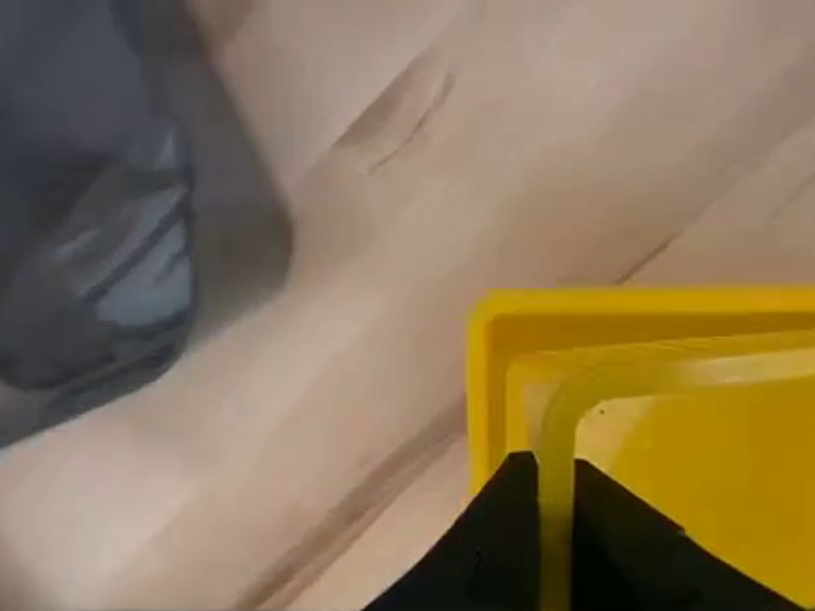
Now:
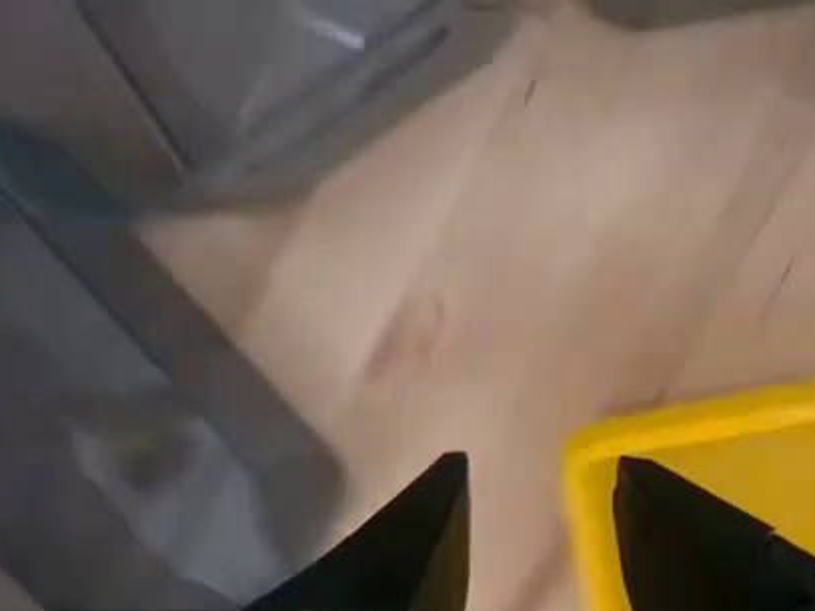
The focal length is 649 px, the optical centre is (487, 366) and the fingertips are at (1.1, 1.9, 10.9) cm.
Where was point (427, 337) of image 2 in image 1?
[425, 114]
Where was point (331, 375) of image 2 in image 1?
[310, 127]
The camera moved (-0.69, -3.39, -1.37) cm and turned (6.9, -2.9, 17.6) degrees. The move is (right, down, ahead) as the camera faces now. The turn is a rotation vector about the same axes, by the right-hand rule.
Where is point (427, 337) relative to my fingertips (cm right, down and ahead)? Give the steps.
Same point in image 1: (425, 114)
Lens distortion: small
Without the rotation = (425, 114) rotated by (-6.9, 2.9, -17.6) degrees = (401, 224)
Parallax in y = 224 - 337 = -113 px
Pixels from centre = 224 - 366 = -142 px
Depth = (focal length × move down - pixels from centre × move ahead) / parallax = (649 × (-3.39) - (-142) × (-1.37)) / (-113) = (-2200.11 - 194.54) / (-113) = -2394.65 / (-113) = 21.2 cm
Right of the camera = (x - centre x) × depth / focal length = (427 - 487) × 21.2 / 649 = -2.0 cm
Down from the camera = (y - centre y) × depth / focal length = (337 - 366) × 21.2 / 649 = -0.9 cm
From the fingertips = (right, down, depth) - fingertips = (-2.0, -0.9, 21.2) - (1.1, 1.9, 10.9) = (-3.1, -2.8, 10.3) cm
Between the fingers? no
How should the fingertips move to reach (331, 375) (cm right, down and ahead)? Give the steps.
Same point in image 1: (310, 127)
Lens distortion: small
Without the rotation = (310, 127) rotated by (-6.9, 2.9, -17.6) degrees = (300, 270)
Parallax in y = 270 - 375 = -105 px
Pixels from centre = 270 - 366 = -96 px
Depth = (focal length × move down - pixels from centre × move ahead) / parallax = (649 × (-3.39) - (-96) × (-1.37)) / (-105) = (-2200.11 - 131.52) / (-105) = -2331.63 / (-105) = 22.2 cm
Right of the camera = (x - centre x) × depth / focal length = (331 - 487) × 22.2 / 649 = -5.3 cm
Down from the camera = (y - centre y) × depth / focal length = (375 - 366) × 22.2 / 649 = 0.3 cm
From the fingertips = (right, down, depth) - fingertips = (-5.3, 0.3, 22.2) - (1.1, 1.9, 10.9) = (-6.4, -1.6, 11.3) cm
Between the fingers? no
